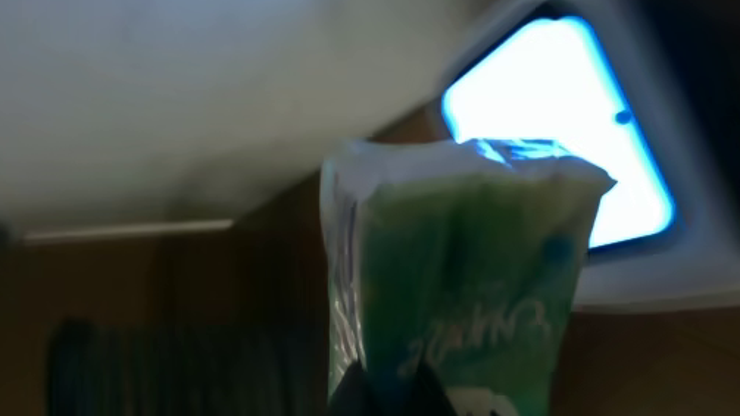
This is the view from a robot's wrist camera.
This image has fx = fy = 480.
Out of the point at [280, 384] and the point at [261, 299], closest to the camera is the point at [280, 384].
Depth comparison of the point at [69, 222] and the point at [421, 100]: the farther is the point at [69, 222].
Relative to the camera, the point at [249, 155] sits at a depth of 20.6 inches.
